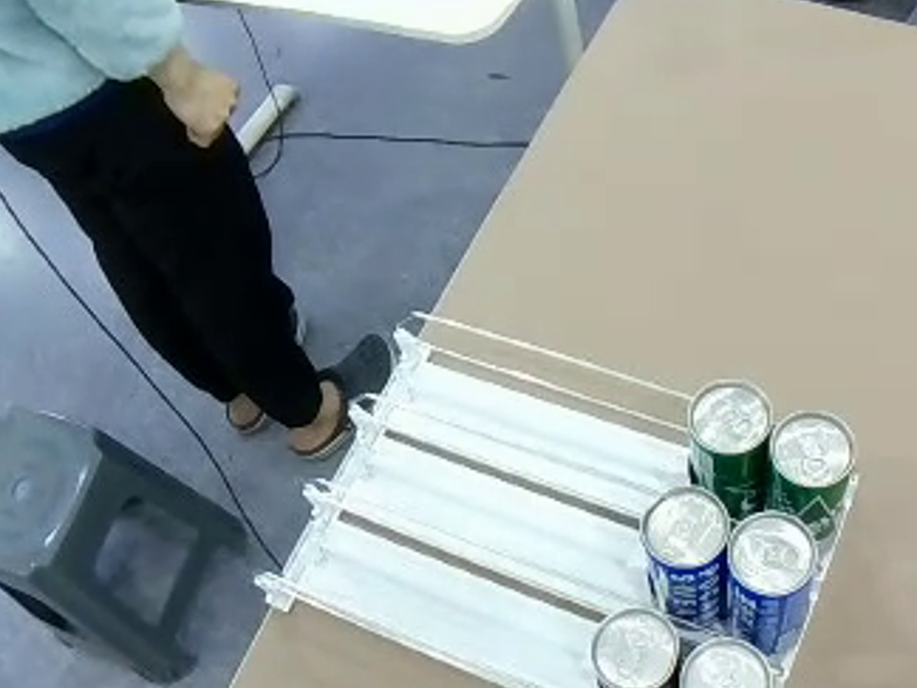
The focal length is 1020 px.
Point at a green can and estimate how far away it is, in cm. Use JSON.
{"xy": [725, 420], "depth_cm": 61.3}
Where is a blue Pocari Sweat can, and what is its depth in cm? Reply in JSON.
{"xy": [689, 525], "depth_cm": 58.5}
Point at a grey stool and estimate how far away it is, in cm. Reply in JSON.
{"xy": [46, 485], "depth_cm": 142.3}
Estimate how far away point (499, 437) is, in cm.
78.5
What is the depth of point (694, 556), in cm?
57.5
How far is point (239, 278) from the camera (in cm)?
137.9
